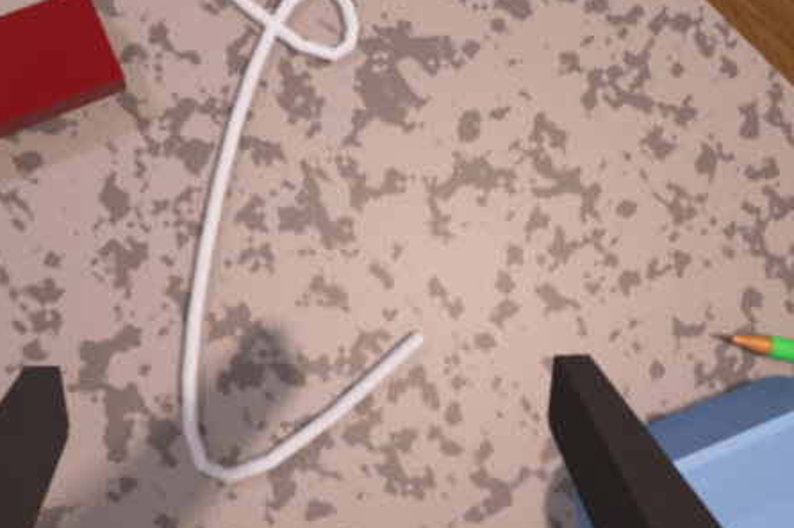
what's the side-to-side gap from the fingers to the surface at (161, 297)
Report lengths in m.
0.043 m to the left or so.
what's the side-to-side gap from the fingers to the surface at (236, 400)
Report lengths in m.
0.020 m to the left or so.
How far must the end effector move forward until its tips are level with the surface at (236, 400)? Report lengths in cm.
Around 6.6 cm to go.
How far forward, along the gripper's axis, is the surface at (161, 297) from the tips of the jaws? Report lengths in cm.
Roughly 7.8 cm ahead of the tips.
